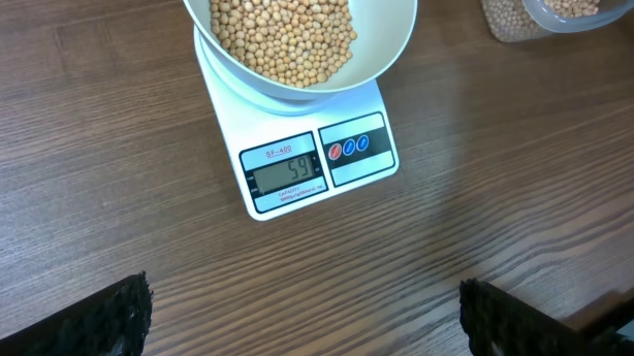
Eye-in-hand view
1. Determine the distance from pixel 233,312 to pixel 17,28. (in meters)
The distance is about 0.285 meters.
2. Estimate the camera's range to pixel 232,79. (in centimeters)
26.2 centimeters, roughly.
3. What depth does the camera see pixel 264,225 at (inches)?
11.7 inches or so.
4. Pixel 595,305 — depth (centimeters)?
The depth is 40.1 centimeters.
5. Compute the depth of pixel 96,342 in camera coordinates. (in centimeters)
Depth: 7.3 centimeters.
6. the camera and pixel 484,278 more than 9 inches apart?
yes
